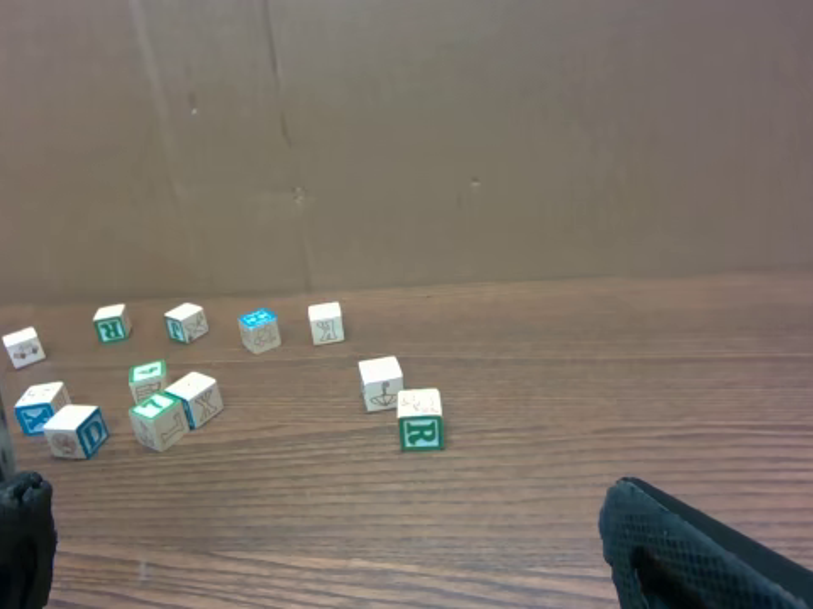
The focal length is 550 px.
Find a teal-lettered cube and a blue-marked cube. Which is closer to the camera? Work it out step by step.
Teal-lettered cube: pixel (419, 400), depth ≈ 38.6 cm
Blue-marked cube: pixel (43, 398), depth ≈ 45.6 cm
Compare the depths: 38.6 < 45.6
Closer to the camera: teal-lettered cube
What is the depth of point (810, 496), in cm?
30.4
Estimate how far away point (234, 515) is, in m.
0.351
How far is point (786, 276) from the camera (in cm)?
54.2
